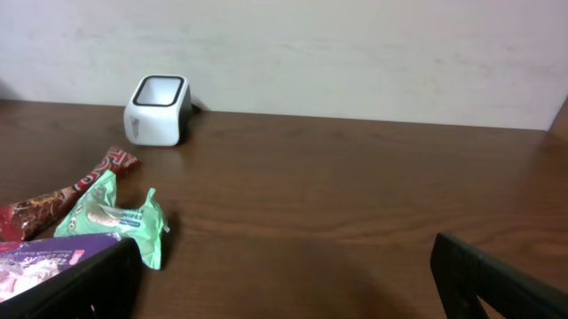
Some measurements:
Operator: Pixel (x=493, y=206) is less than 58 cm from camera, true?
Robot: yes
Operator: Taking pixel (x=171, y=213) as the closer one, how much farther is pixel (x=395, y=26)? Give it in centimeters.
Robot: 15.4 cm
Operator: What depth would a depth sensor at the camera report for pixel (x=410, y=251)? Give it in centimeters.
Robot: 31.0 cm
